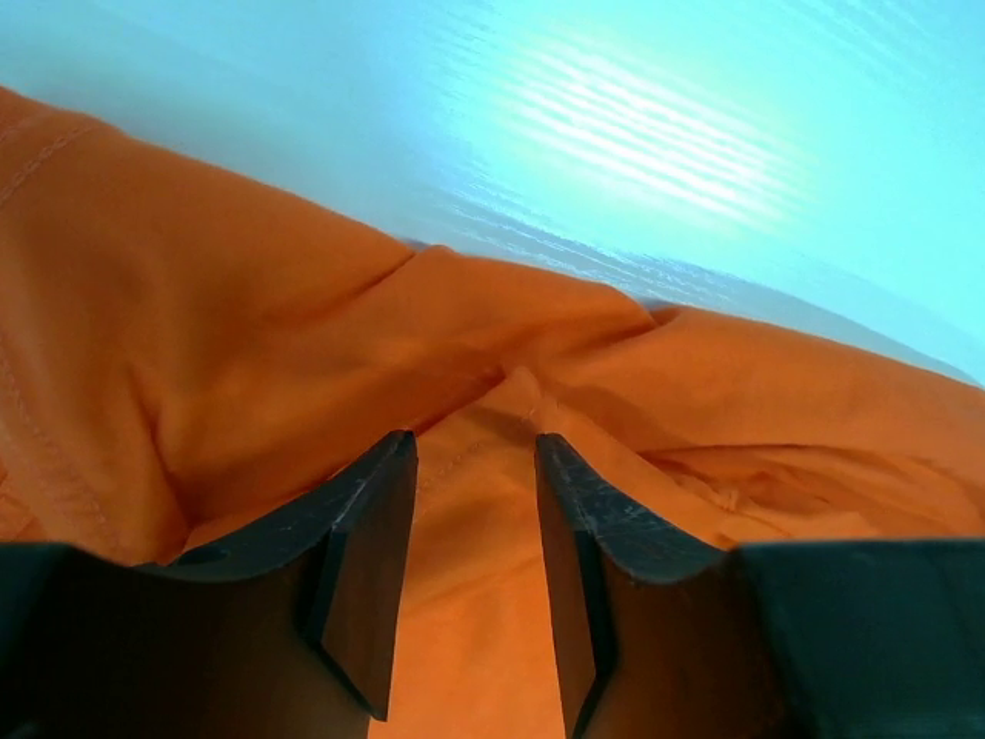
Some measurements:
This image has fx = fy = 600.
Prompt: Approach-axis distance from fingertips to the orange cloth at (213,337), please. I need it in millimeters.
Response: ~24 mm

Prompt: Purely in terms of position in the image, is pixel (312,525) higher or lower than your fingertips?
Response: lower

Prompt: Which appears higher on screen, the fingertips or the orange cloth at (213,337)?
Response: the orange cloth at (213,337)

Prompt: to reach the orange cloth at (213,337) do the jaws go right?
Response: nope

